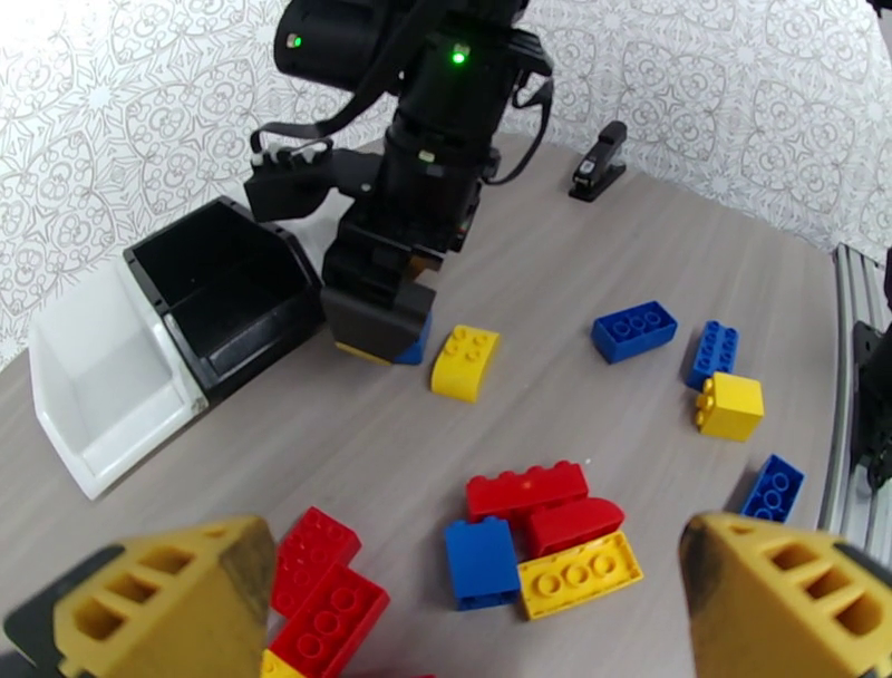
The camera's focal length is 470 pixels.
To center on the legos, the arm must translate right.
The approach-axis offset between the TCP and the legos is 10.6 centimeters.
